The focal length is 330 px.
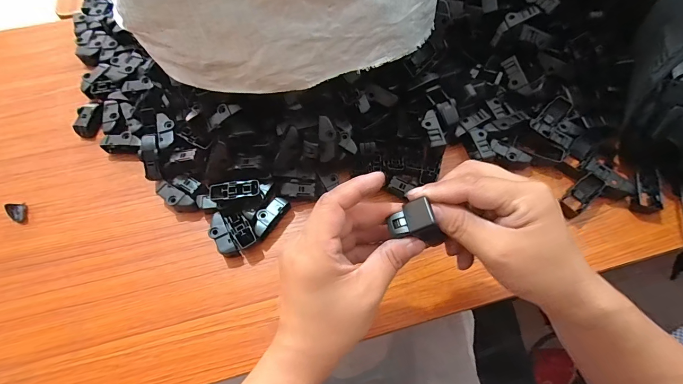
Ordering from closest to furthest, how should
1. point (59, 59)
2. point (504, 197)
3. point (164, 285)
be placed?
point (504, 197), point (164, 285), point (59, 59)

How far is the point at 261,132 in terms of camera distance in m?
0.340

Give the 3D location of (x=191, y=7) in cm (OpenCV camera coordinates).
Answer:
(-11.6, -14.2, 25.8)

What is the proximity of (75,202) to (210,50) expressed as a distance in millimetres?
230

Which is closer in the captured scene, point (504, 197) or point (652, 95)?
point (504, 197)

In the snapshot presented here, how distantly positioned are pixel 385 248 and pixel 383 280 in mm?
21

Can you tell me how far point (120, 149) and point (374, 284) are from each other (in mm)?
326

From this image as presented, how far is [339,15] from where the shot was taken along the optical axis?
0.272 metres

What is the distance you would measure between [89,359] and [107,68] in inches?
13.02

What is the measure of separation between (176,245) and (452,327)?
14.06 inches

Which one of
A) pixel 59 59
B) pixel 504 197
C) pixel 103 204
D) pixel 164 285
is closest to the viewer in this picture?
pixel 504 197

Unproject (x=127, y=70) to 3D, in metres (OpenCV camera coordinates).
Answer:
(-0.247, -0.140, 0.386)

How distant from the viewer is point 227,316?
11.95 inches

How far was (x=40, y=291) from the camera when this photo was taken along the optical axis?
0.318 m

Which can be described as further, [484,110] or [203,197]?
[484,110]

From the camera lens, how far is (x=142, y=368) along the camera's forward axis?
11.16 inches

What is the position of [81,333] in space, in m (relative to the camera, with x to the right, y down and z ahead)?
(-0.232, 0.127, 0.299)

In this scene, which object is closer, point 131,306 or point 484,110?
point 131,306

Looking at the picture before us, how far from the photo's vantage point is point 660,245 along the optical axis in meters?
0.334

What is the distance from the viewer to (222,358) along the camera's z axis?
290 mm

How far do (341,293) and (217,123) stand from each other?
0.229m

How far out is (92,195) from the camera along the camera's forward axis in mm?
362

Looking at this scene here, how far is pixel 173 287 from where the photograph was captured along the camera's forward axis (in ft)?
1.039
